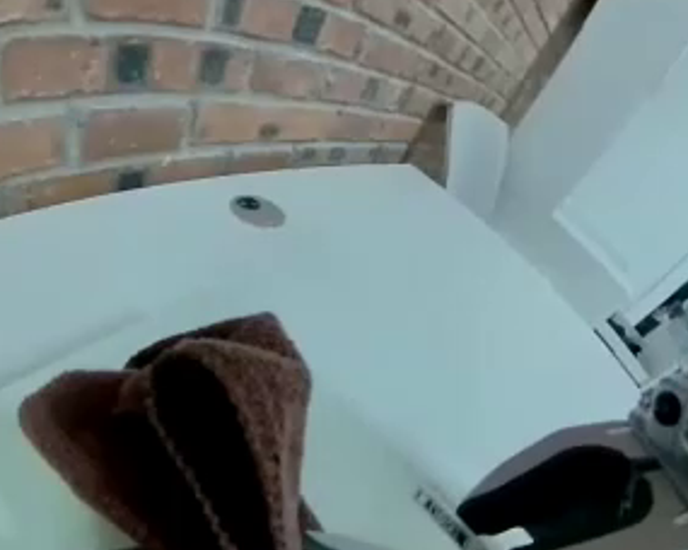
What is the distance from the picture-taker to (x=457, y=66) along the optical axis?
0.712 meters

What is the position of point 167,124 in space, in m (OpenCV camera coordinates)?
(-0.159, -0.152, 0.321)

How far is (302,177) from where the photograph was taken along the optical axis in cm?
48.9

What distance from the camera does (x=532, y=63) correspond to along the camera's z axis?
1.058 metres

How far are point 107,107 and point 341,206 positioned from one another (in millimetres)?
288

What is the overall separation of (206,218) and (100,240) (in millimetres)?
103

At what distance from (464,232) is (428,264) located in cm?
18.7

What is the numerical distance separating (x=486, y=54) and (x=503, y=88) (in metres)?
0.265

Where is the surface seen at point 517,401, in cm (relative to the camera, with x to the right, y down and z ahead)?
(18.5, 12.3, 36.2)

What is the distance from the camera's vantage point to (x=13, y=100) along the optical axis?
0.191m

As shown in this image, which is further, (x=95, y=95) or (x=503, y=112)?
(x=503, y=112)

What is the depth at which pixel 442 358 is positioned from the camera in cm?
34.6

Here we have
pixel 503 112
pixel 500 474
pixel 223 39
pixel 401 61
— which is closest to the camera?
pixel 500 474

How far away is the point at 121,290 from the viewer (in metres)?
0.226

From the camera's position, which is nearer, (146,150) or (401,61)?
(146,150)

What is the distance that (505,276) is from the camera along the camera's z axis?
0.580 meters

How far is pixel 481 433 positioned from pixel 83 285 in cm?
34.1

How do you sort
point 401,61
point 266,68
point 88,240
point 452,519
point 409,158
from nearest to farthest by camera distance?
point 452,519, point 88,240, point 266,68, point 401,61, point 409,158

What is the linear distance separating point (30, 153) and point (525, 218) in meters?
1.220

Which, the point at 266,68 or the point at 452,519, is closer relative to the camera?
the point at 452,519

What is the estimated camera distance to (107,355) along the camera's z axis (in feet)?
0.416

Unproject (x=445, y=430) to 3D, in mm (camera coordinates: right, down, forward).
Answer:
(86, 121, 280)

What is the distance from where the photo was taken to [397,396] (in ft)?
0.921
